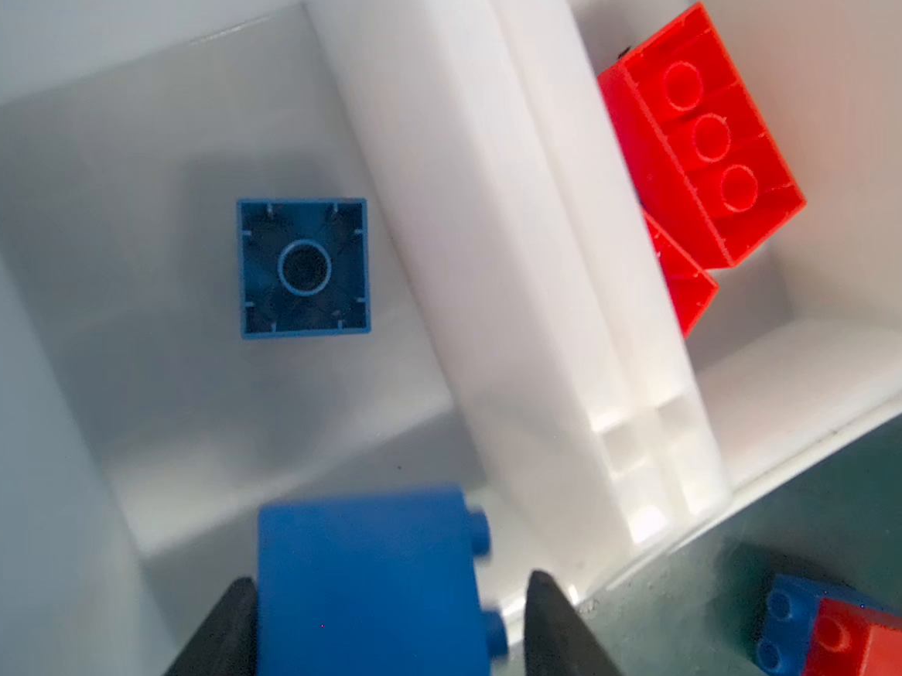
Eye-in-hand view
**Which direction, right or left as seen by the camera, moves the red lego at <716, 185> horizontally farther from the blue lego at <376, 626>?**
right

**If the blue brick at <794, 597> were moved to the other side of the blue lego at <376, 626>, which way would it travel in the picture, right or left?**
left

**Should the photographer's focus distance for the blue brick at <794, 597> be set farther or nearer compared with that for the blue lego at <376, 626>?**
farther

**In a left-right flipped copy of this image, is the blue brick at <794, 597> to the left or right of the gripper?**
left

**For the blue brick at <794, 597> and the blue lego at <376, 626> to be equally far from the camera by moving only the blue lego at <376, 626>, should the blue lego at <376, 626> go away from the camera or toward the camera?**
away from the camera

